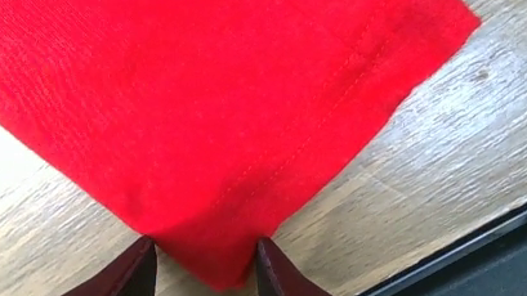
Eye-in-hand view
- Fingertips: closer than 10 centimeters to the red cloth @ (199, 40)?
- Yes.
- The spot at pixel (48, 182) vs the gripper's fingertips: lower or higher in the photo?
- Higher.
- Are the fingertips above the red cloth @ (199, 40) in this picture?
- No.
